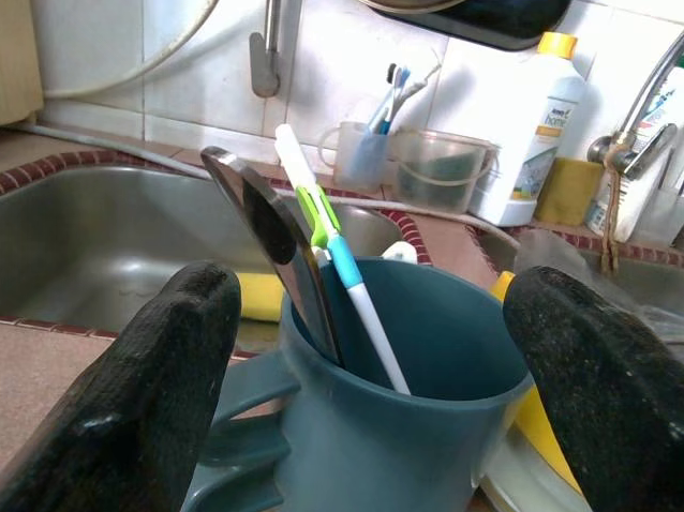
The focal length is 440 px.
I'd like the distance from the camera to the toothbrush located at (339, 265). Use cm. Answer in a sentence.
The toothbrush located at (339, 265) sits 15.7cm from the camera.
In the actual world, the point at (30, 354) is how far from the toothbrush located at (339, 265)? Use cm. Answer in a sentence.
The distance of the point at (30, 354) from the toothbrush located at (339, 265) is about 17.3cm.
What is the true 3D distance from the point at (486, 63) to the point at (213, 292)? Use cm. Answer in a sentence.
The point at (486, 63) and the point at (213, 292) are 57.2cm apart.
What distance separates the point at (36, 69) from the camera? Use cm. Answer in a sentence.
The distance between the lens and the point at (36, 69) is 52.1cm.
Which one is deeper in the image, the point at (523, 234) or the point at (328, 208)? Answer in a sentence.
Given the point at (328, 208) and the point at (523, 234), the farther one from the lens is the point at (523, 234).
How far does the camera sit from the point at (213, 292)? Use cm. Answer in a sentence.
The photo places the point at (213, 292) at a depth of 8.7cm.
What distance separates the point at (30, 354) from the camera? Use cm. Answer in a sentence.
The point at (30, 354) is at a depth of 21.7cm.
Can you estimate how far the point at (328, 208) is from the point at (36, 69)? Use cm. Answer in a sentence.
The segment joining the point at (36, 69) and the point at (328, 208) has a length of 55.4cm.
